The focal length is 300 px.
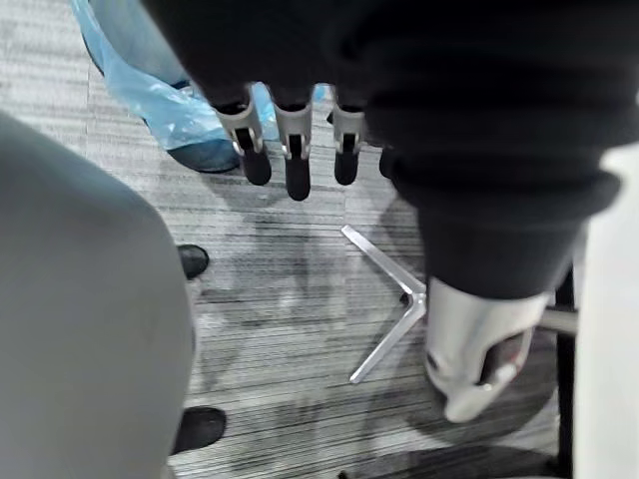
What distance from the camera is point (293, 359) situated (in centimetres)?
59.7

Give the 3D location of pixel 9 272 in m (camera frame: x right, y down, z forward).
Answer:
(-0.087, 0.007, 0.081)

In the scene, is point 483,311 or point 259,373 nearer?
point 483,311

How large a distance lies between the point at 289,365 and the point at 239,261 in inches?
8.91

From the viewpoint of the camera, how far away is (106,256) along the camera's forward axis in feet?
0.357

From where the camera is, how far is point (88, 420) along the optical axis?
0.306 ft

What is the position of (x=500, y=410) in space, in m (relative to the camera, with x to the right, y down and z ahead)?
(0.427, 0.406, 0.753)

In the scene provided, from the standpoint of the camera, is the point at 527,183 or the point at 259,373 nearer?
the point at 527,183

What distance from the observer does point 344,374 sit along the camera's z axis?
24.86 inches

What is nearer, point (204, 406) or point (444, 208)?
point (444, 208)

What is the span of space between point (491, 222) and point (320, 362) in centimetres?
61.4

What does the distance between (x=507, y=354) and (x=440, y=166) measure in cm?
4.4

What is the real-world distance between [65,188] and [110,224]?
1.8 cm

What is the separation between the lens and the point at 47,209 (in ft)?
0.310

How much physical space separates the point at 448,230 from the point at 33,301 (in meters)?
0.111

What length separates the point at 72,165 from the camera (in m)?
0.119

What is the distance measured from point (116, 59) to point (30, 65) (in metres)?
0.392

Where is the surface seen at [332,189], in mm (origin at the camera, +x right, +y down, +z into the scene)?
(8, -129, 653)

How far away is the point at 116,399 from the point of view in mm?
103

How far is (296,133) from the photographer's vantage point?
0.141 meters

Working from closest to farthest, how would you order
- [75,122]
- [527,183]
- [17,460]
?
[527,183] → [17,460] → [75,122]

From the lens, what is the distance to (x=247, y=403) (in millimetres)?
561

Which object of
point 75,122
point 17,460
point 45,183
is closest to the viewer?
point 17,460
